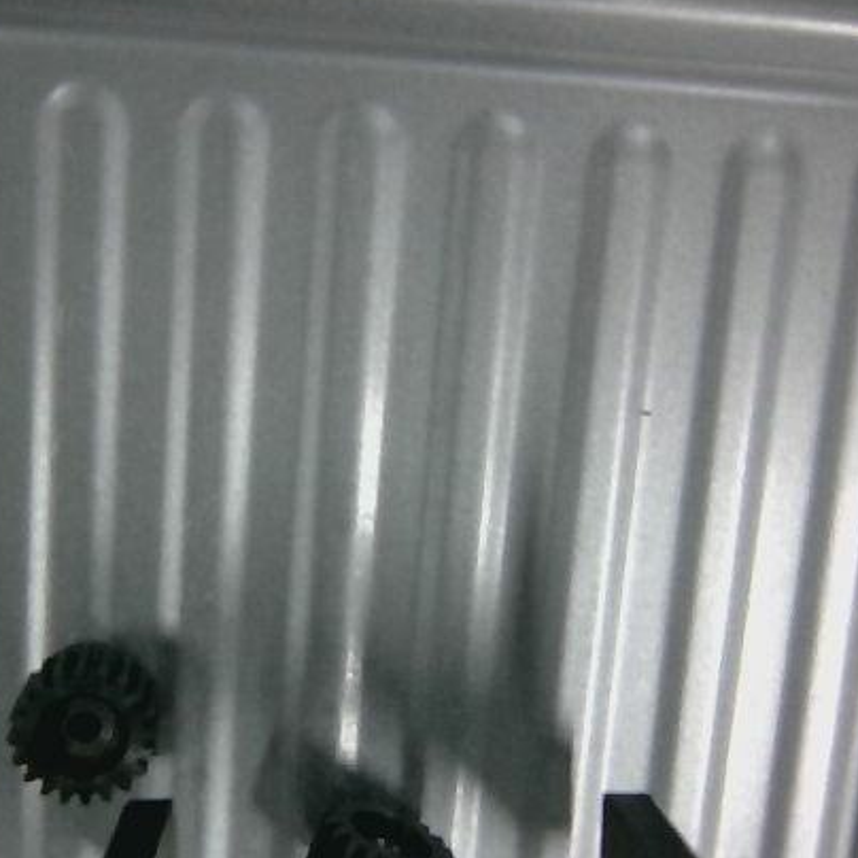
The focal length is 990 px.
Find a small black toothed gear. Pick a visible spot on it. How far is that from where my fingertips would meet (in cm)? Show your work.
Where the fingertips would meet: at (384, 842), depth ≈ 16.0 cm
Small black toothed gear: at (83, 714), depth ≈ 14.7 cm
Forward = object depth - fingertip depth = 14.7 - 16.0 = -1.3 cm
Right of the fingertips ≈ -4.6 cm
Down from the fingertips ≈ -2.4 cm
Distance = √(forward² + right² + down²) = √((-1.3)² + (-4.6)² + (-2.4)²) = 5.3 cm
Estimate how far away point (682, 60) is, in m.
0.147
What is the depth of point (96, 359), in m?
0.150
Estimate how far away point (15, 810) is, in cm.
15.9
